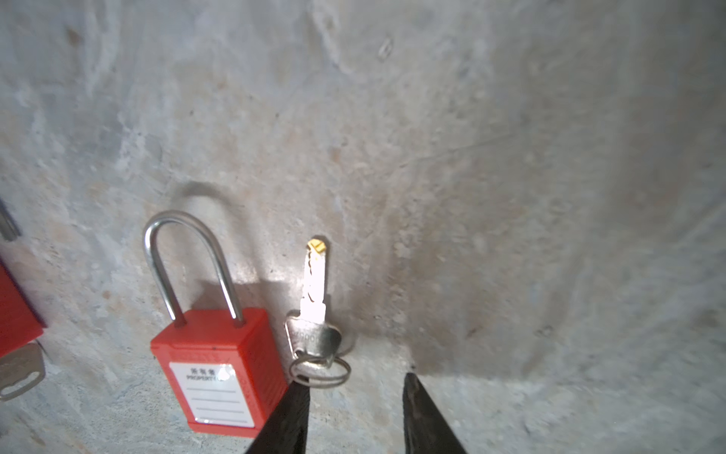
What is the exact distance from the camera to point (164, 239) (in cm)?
10.0

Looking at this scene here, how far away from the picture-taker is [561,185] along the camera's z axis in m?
0.070

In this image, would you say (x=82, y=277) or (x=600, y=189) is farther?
(x=82, y=277)

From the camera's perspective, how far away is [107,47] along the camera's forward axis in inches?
3.06

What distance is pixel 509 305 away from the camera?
85 mm

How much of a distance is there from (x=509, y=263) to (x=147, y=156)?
12.6cm

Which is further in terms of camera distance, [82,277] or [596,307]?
[82,277]

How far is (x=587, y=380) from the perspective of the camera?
9.0 centimetres

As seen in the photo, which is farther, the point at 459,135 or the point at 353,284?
the point at 353,284

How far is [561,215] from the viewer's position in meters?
0.073

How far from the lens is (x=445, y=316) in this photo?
3.59 inches

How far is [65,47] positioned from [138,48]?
0.084ft

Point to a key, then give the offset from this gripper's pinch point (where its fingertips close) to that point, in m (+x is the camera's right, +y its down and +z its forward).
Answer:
(313, 334), offset (-0.013, -0.017, 0.007)

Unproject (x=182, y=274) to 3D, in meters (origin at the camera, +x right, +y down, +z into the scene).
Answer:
(-0.069, 0.011, 0.105)

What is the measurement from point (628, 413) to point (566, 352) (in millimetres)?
35

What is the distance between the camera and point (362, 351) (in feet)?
0.339

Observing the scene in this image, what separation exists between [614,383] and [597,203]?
0.209 feet

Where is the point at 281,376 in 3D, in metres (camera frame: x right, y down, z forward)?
(-0.030, 0.053, 0.110)
